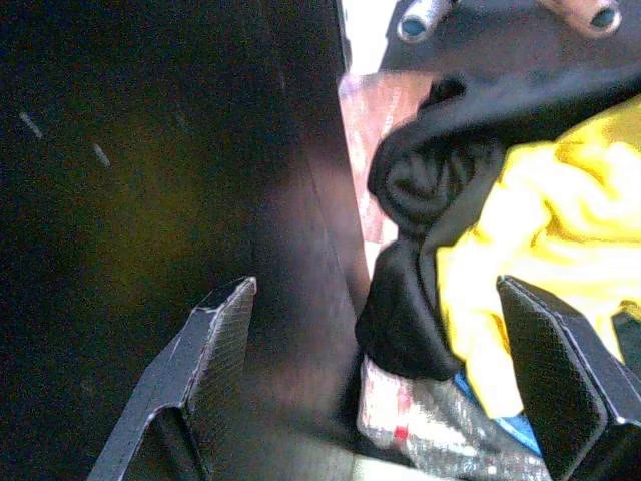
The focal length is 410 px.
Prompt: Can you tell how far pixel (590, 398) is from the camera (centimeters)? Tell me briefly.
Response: In camera coordinates, pixel (590, 398) has a depth of 7.0 cm.

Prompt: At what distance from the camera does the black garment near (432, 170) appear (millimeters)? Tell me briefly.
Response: The z-distance from the camera to the black garment near (432, 170) is 242 mm.

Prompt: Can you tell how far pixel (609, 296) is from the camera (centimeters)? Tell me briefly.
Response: Seen from the camera, pixel (609, 296) lies at a depth of 23.2 cm.

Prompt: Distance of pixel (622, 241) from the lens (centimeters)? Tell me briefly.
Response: Pixel (622, 241) sits 21.6 cm from the camera.

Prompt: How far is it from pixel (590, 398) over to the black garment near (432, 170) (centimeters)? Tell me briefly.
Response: Measured point to point, pixel (590, 398) and the black garment near (432, 170) are 18.7 cm apart.

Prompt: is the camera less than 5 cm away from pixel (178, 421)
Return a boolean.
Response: false

